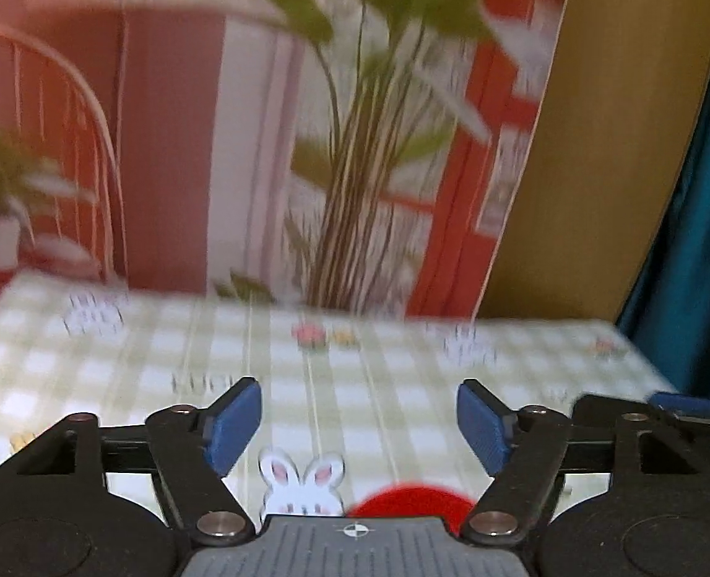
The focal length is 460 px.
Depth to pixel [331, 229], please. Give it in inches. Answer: 23.0 in
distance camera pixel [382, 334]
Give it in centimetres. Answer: 58.1 cm
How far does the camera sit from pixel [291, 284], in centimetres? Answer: 62.8 cm
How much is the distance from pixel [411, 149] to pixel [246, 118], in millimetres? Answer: 198 mm
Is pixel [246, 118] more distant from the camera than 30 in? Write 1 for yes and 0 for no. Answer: 0
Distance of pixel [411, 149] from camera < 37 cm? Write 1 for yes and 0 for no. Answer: 0
